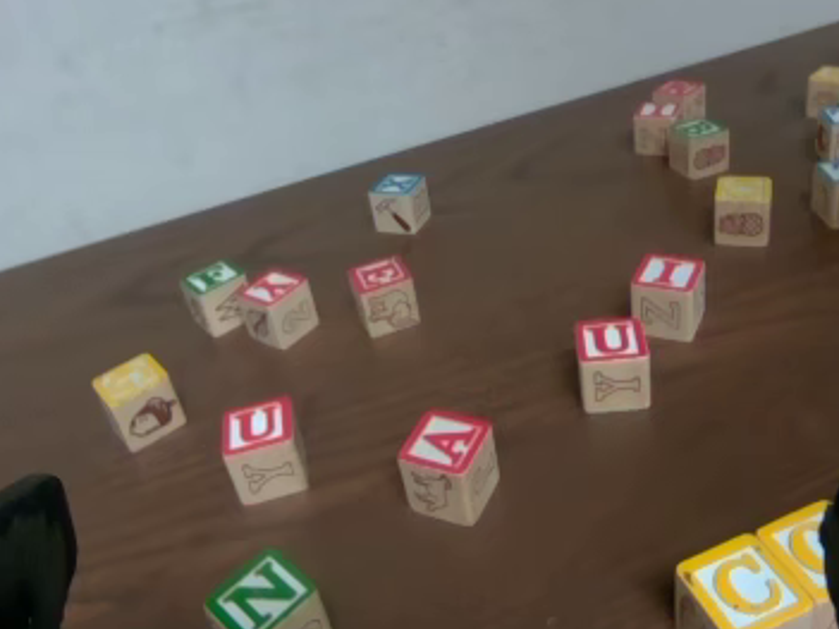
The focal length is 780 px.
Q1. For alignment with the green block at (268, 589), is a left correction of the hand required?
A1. yes

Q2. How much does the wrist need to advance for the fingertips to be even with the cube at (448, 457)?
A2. Around 16.1 centimetres to go.

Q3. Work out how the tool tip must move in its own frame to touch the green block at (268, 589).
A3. Shift 5.7 centimetres to the left, 14.6 centimetres down and 11.2 centimetres forward.

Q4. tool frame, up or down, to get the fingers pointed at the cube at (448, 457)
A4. In the gripper's frame, the vertical direction toward the cube at (448, 457) is down.

